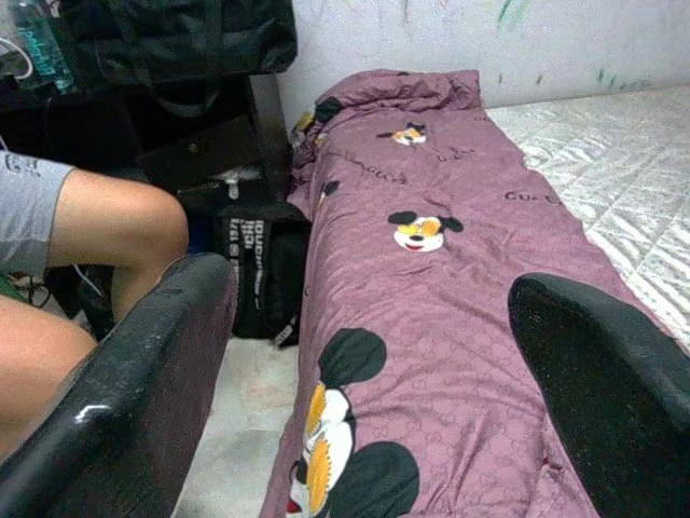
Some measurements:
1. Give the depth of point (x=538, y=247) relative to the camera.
26.6 inches
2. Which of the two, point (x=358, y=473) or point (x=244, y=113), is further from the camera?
point (x=244, y=113)
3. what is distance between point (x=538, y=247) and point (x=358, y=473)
17.3 inches
